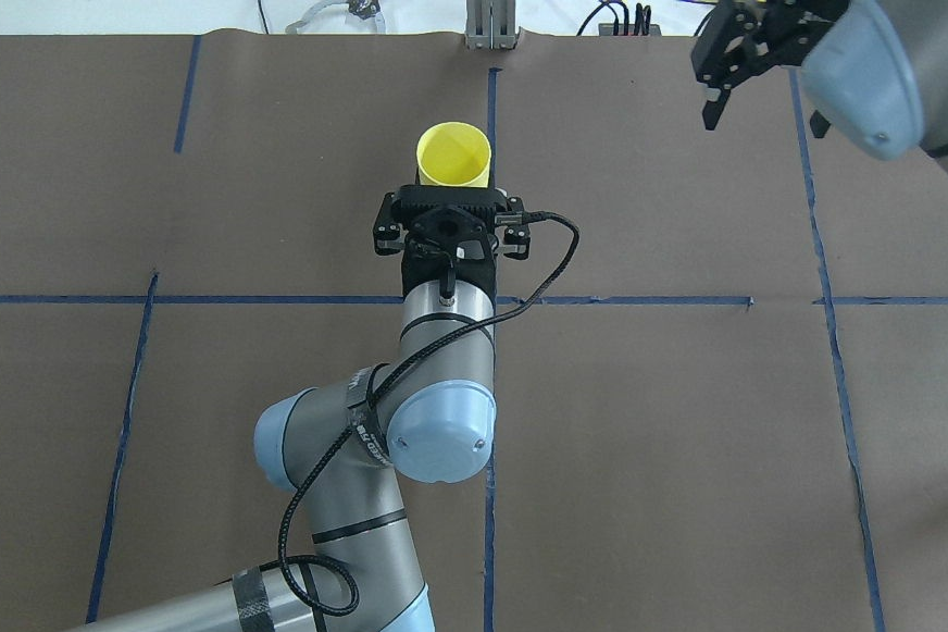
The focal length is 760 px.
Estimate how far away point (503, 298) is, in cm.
89.7
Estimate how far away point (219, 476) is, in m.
0.82
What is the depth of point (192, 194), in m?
0.94
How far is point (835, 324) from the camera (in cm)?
89.0
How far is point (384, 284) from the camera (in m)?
0.90
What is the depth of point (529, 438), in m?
0.84
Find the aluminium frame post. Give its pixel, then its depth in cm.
(490, 24), 99.2 cm
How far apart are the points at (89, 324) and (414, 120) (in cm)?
46.8
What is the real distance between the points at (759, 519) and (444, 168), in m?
0.49
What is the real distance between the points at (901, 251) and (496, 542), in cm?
60.7
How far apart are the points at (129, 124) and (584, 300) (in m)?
0.63
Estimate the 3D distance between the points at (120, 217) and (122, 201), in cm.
2.1
